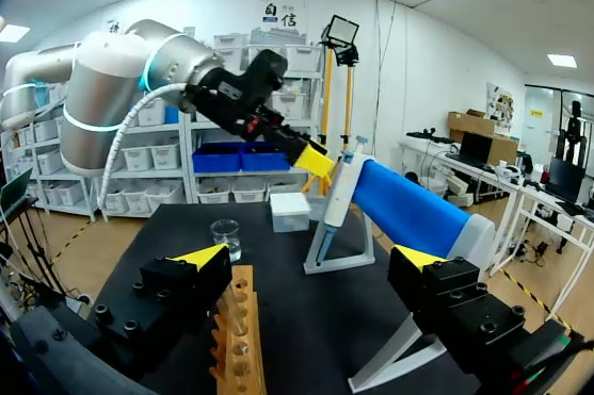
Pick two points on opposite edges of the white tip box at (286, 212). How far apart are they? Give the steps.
Real size ~ 10.8 cm
Endpoints: (271, 213), (311, 211)
Size in pixels = sqrt((311 - 271)**2 + (213 - 211)**2) = 40 px
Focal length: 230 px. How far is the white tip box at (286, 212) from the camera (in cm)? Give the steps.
Distance from the camera = focal length * real size / size in pixels = 230 * 10.8 / 40 = 62.1 cm
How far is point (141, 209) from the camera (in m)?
1.707
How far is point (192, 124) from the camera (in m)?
1.665
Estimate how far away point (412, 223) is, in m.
0.211
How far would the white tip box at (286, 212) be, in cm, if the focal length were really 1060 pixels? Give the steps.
Distance from the camera = focal length * real size / size in pixels = 1060 * 10.8 / 40 = 286.2 cm
